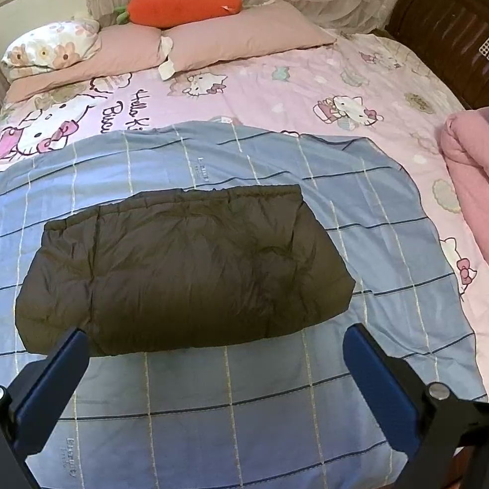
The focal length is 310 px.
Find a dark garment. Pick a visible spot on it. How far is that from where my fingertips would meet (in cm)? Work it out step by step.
Where the fingertips would meet: at (221, 326), depth: about 12.9 cm
Dark garment: at (174, 268), depth: about 49.1 cm
Forward = object depth - fingertip depth = 49.1 - 12.9 = 36.2 cm
Right of the fingertips: about -7.4 cm
Down from the fingertips: about 0.6 cm
Distance = sqrt(forward^2 + right^2 + down^2) = sqrt(36.2^2 + (-7.4)^2 + 0.6^2) = 37.0 cm
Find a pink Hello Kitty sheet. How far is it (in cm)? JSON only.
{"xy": [364, 85], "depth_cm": 91.3}
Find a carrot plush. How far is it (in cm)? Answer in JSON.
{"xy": [160, 8], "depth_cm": 97.1}
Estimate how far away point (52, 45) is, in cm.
83.5
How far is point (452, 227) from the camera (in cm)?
63.7
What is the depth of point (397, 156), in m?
0.751
